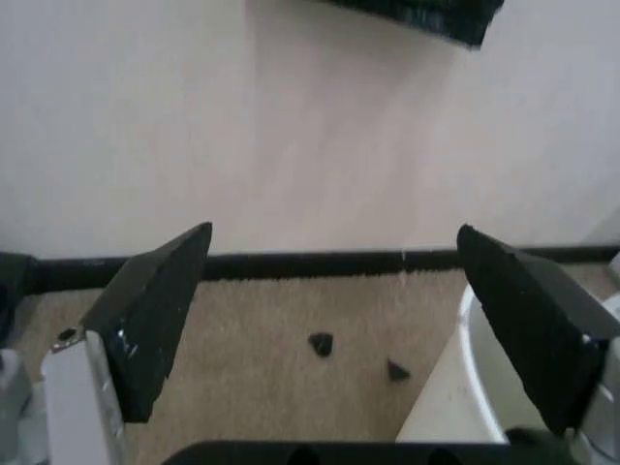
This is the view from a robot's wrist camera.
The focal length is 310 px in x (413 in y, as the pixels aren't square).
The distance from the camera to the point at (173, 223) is 527 millimeters.
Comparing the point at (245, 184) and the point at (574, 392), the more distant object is the point at (245, 184).
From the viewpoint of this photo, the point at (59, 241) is 497 millimeters away.
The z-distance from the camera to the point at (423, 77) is 489 millimeters.
